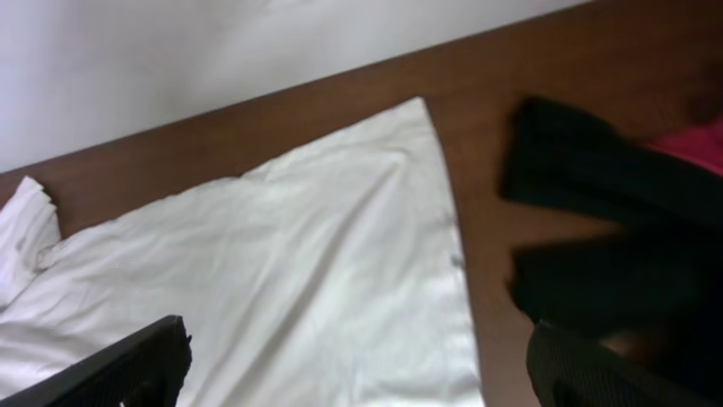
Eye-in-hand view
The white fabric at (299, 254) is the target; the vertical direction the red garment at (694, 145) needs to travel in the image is down.
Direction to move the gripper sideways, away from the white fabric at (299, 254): right.
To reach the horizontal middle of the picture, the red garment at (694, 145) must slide left.
